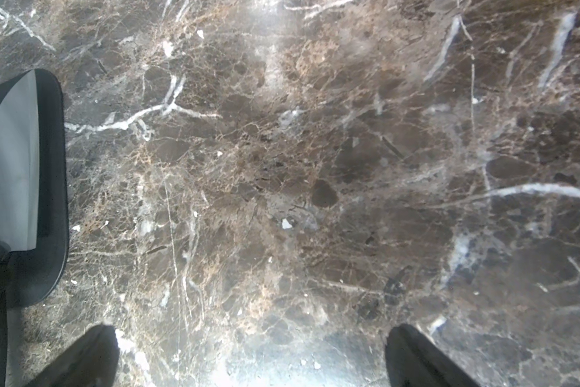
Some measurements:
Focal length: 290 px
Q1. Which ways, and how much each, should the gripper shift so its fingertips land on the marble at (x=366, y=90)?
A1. I'd say 7.6 cm right, 4.5 cm up and 13.1 cm forward.

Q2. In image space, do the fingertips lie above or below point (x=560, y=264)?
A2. The fingertips appear below point (x=560, y=264) in the image.

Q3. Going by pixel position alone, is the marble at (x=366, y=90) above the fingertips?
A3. Yes.

